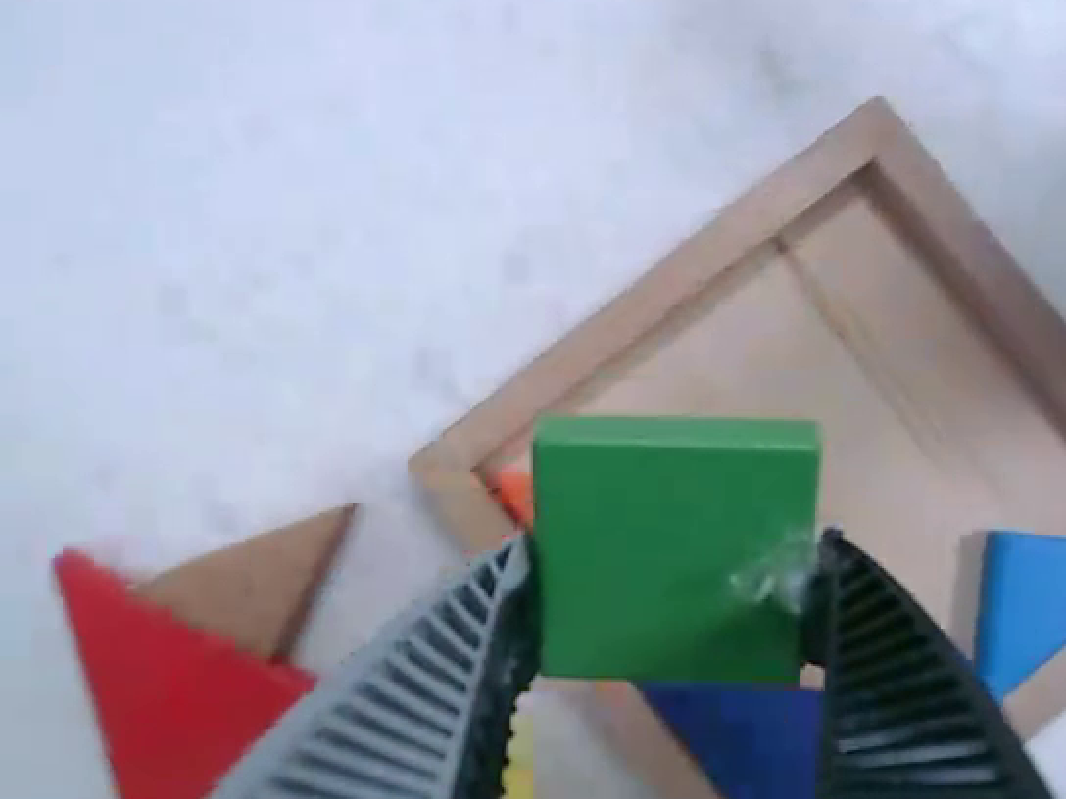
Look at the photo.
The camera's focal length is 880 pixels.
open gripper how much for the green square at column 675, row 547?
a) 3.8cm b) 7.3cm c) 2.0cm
a
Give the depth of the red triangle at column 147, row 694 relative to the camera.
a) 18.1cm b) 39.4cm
a
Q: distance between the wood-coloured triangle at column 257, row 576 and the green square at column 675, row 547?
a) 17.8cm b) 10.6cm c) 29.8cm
b
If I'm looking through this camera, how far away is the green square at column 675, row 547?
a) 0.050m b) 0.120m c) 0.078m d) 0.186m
b
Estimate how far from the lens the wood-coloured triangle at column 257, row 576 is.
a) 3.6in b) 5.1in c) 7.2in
c
